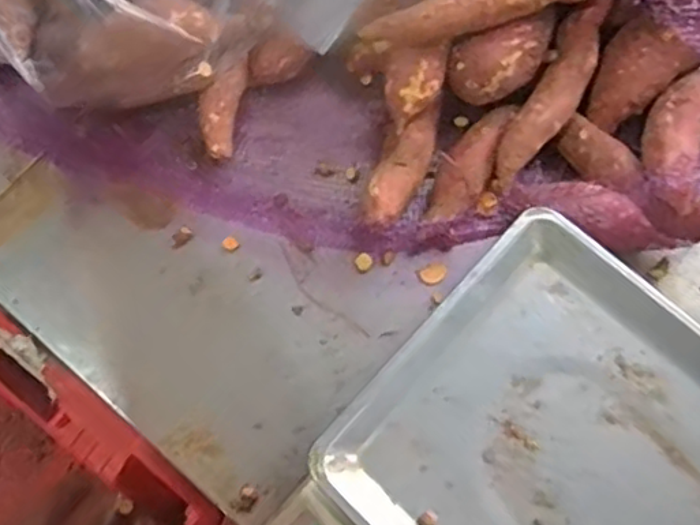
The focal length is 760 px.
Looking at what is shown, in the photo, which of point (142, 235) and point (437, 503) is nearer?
point (437, 503)

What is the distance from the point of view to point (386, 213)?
1.917ft

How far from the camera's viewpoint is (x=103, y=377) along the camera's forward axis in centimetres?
59.9

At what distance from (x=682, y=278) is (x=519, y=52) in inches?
9.05

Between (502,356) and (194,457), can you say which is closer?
(502,356)

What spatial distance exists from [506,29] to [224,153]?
248 mm

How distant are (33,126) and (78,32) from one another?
102 mm

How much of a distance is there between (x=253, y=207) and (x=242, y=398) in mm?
153

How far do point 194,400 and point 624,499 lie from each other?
0.301 meters

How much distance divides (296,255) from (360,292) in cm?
6.0

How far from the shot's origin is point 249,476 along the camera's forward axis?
0.573m

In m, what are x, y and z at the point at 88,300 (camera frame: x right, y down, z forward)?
(-0.215, 0.031, 0.611)

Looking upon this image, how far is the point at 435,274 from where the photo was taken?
62.6 cm

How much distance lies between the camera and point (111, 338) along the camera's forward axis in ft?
1.986

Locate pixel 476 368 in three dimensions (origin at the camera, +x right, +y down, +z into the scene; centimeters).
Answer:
(8.0, 6.7, 51.4)

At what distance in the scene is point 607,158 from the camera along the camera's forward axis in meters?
0.623

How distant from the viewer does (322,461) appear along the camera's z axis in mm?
480

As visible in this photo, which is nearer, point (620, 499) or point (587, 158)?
point (620, 499)

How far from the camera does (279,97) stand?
26.23 inches

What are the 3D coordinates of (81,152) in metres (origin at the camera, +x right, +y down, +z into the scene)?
(-0.233, -0.095, 0.631)

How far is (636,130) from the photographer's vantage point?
677mm
